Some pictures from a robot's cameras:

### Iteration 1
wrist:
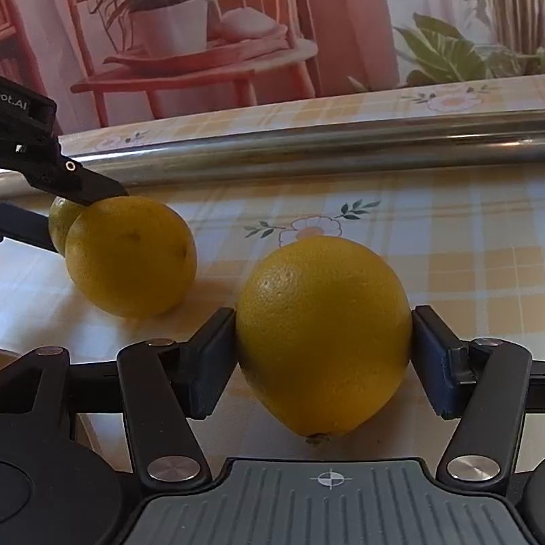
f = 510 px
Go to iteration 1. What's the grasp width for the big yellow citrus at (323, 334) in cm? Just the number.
4.4


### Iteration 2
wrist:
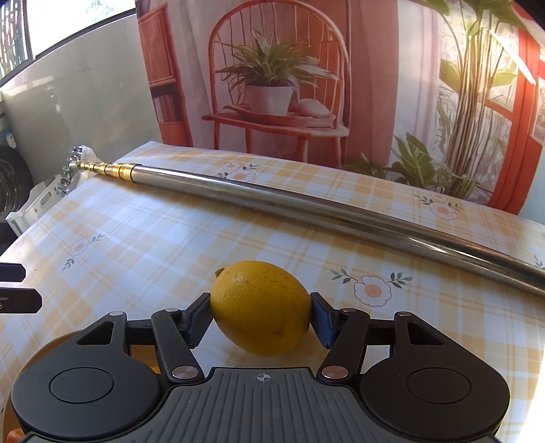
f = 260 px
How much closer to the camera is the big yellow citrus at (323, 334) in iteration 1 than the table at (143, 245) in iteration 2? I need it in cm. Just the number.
13.1

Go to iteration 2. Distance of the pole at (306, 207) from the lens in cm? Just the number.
23.3

